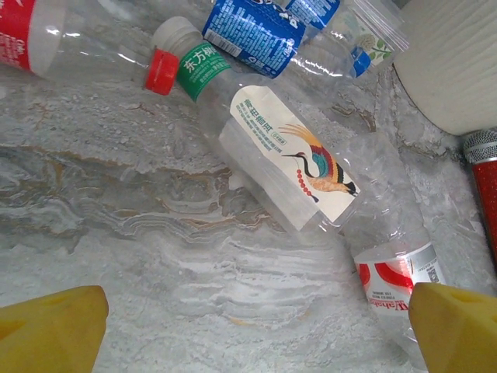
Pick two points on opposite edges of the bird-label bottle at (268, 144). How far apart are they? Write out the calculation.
Actual size ≈ 19.9 cm
Endpoints: (161, 27), (340, 224)
Apparent size = √((340 - 161)² + (224 - 27)²) = 266 px
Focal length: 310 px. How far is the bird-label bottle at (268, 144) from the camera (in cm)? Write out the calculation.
Distance from the camera = focal length × actual size / apparent size = 310 × 19.9 / 266 = 23.2 cm
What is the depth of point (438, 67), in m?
0.375
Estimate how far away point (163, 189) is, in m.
0.232
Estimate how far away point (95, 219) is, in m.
0.206
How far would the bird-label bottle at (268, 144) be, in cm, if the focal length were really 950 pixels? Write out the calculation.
Distance from the camera = focal length × actual size / apparent size = 950 × 19.9 / 266 = 71.1 cm
